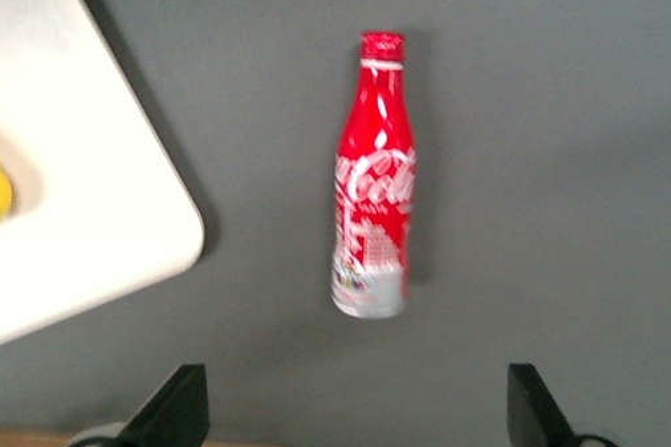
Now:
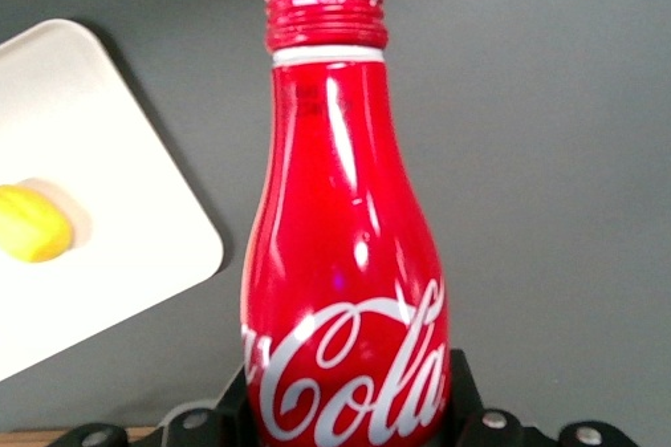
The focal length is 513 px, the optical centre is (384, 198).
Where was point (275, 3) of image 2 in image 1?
moved
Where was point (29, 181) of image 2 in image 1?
out of view
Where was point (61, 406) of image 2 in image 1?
[5, 404]
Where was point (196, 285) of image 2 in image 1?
[170, 278]
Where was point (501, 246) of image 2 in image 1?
[573, 260]
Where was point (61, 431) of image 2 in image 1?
[4, 433]
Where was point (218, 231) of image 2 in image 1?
[199, 210]
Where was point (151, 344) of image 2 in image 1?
[114, 341]
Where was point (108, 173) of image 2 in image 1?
[61, 121]
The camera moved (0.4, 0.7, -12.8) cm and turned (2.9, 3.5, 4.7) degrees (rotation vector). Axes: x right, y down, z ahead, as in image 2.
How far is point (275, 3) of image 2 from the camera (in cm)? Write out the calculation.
Match in image 1: it moved, so can't triangulate
Depth ≈ 11.3 cm
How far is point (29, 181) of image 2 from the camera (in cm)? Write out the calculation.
Match in image 1: out of view, so can't triangulate
Depth ≈ 47.5 cm
